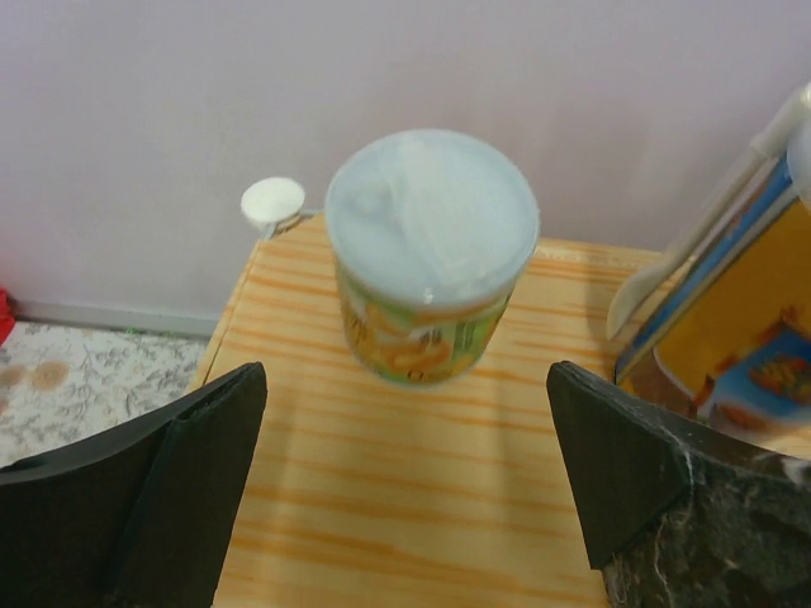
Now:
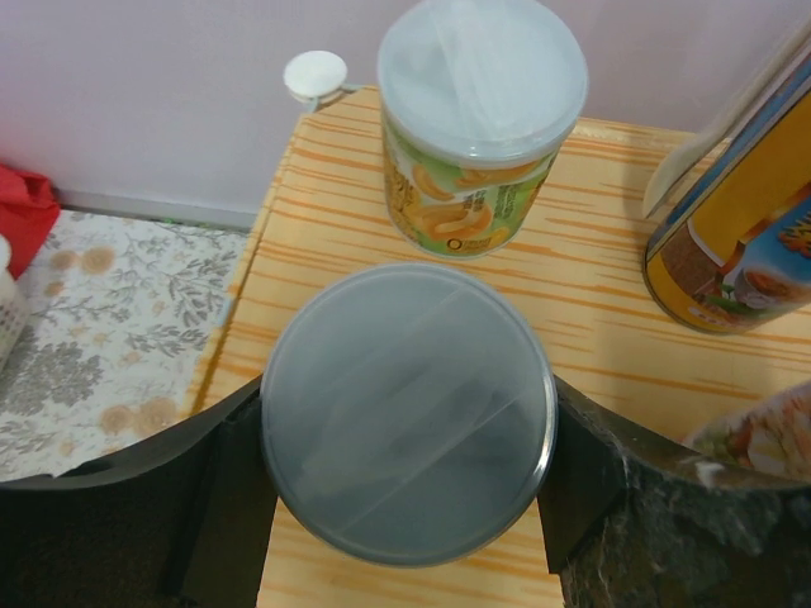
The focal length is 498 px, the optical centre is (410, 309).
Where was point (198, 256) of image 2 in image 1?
[158, 367]
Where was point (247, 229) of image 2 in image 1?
[212, 338]
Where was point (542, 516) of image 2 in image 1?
on the gripper
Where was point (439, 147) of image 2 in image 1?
[389, 291]
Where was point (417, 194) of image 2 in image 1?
[372, 330]
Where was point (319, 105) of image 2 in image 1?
[277, 231]
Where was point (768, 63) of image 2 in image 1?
[712, 204]
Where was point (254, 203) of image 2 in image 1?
[218, 312]
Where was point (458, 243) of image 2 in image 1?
[419, 374]
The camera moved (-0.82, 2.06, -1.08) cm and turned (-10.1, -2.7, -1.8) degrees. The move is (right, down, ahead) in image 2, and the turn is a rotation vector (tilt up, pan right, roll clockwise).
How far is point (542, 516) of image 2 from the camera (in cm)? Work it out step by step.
Match in image 1: it moves with the camera, so can't triangulate
Depth ~ 11.6 cm
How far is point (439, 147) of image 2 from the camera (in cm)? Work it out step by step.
Match in image 1: (389, 291)
Lens distortion: small
Corrected for the turn = (389, 291) rotated by (10.1, 2.7, 1.8) degrees = (414, 201)
Parallax in y = 201 - 147 = 54 px
Pixels from centre = 201 - 309 = -108 px
Depth = (focal length * move down - pixels from centre * move ahead) / parallax = (498 * 2.06 - (-108) * (-1.08)) / 54 = (1025.88 - 116.64) / 54 = 909.24 / 54 = 16.8 cm
